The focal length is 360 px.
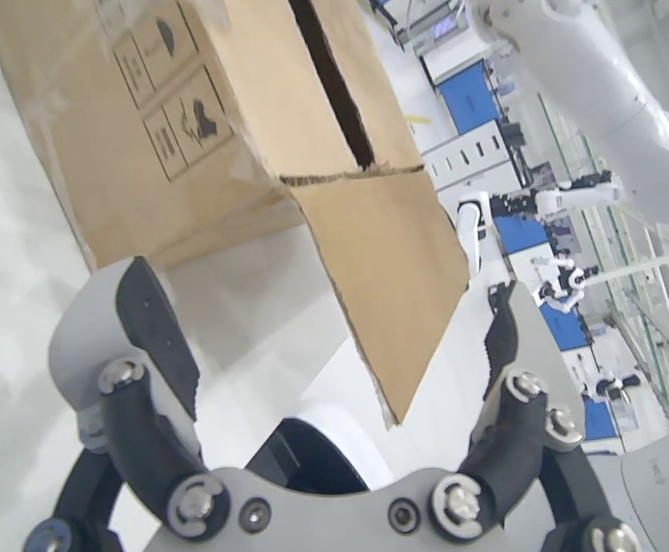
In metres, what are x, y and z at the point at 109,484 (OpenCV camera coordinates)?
(-0.051, 0.047, 0.078)

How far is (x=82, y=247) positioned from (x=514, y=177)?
3192 mm

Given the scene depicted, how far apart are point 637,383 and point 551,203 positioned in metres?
5.180

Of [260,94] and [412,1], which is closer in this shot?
[260,94]

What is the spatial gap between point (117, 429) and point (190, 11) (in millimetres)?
158

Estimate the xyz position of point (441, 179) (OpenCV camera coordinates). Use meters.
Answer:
(0.948, -0.853, 3.123)

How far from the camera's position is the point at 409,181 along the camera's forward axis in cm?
31.8

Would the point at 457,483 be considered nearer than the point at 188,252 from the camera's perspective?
Yes

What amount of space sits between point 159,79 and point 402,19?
5.780 metres

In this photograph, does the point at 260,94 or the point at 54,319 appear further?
the point at 54,319

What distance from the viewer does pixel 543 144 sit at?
19.601ft

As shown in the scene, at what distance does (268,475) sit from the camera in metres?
0.782

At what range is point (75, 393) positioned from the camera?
79 mm

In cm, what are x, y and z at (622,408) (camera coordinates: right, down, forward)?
(442.4, 205.3, 534.1)

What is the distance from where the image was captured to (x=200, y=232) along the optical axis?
181 mm

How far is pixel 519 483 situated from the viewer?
2.58 inches

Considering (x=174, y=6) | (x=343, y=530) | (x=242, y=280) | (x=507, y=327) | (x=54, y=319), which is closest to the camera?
(x=343, y=530)

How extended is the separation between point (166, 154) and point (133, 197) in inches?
1.47

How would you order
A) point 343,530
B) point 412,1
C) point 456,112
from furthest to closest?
point 456,112
point 412,1
point 343,530

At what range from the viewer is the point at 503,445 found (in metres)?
0.070

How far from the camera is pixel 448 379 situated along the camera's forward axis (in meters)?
2.598

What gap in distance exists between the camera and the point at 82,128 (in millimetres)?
189

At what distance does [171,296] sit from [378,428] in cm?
160.3
